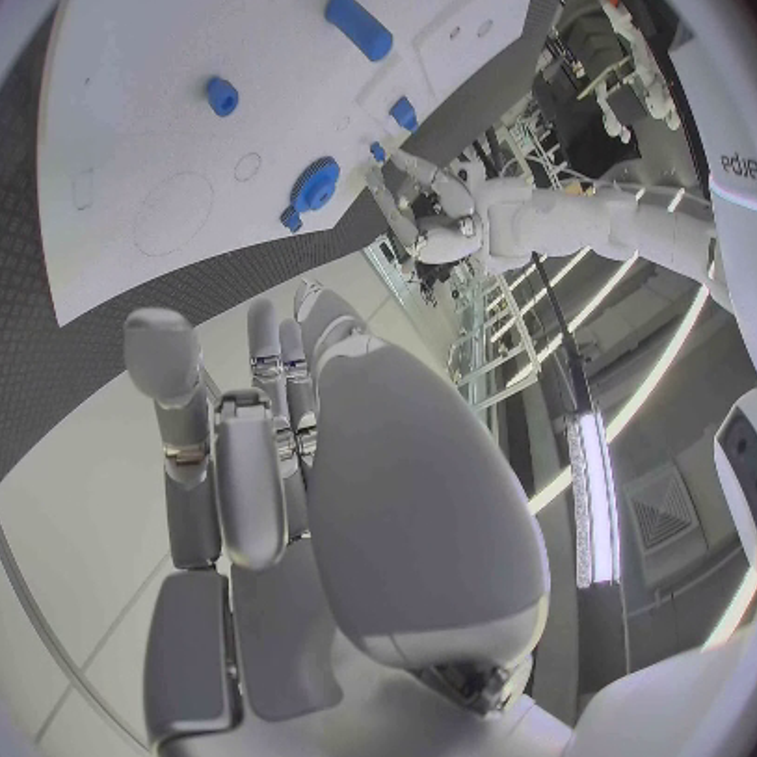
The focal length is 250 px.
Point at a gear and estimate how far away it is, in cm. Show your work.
Pixel: (313, 185)
Edge pixels: (294, 207), (335, 166)
Span in pixels = √((335 - 294)² + (207 - 166)²) = 58 px
Real span ≈ 5.3 cm
Depth = focal length × real span / span in pixels = 250 × 5.3 / 58 = 22.8 cm
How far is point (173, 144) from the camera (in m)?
0.091
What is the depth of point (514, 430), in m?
2.715
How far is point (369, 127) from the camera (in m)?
0.207
